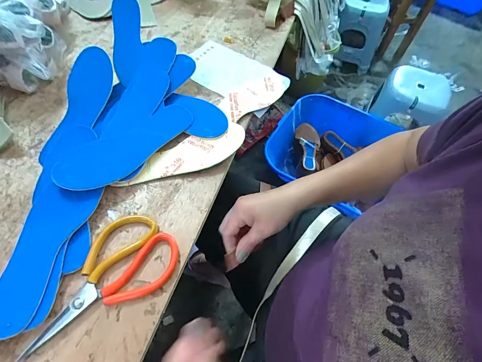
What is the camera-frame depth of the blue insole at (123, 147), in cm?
43.5
